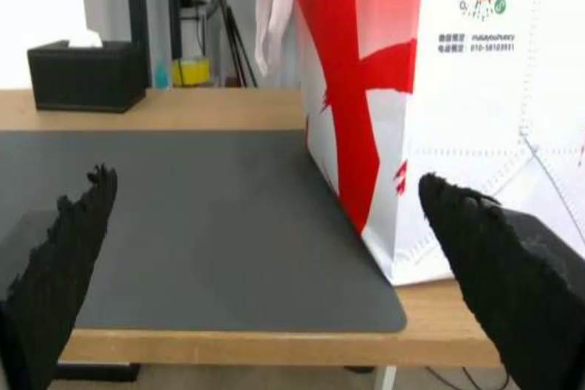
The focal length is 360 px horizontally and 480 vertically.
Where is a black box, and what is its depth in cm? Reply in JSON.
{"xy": [101, 79], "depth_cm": 72.0}
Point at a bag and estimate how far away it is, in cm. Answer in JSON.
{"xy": [446, 24], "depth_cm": 27.1}
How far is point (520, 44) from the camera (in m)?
0.28
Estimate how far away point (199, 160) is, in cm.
54.6
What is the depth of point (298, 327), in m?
0.30
